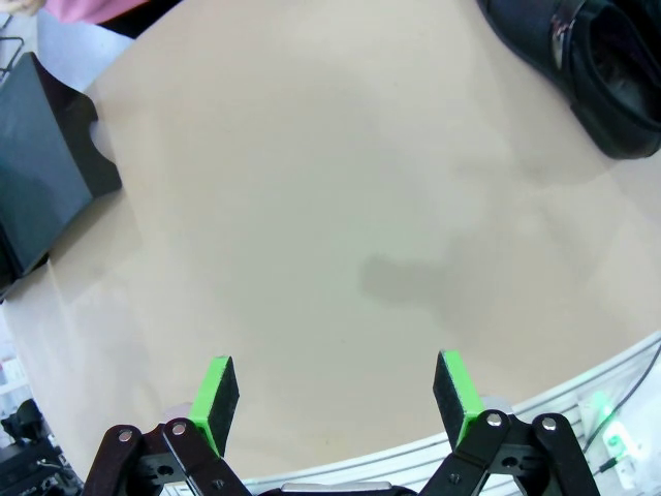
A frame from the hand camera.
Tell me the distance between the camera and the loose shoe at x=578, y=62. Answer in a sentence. From the viewpoint of this photo, the loose shoe at x=578, y=62 is 8.7 inches away.
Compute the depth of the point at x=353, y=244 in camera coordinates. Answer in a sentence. The point at x=353, y=244 sits 14.0 inches from the camera.
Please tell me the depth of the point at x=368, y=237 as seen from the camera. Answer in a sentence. The camera is separated from the point at x=368, y=237 by 13.8 inches.
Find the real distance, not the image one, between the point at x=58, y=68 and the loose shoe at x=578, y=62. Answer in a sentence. The direct distance between the point at x=58, y=68 and the loose shoe at x=578, y=62 works out to 98.7 inches.
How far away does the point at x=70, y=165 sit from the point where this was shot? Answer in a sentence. The estimated depth of the point at x=70, y=165 from the camera is 14.1 inches.
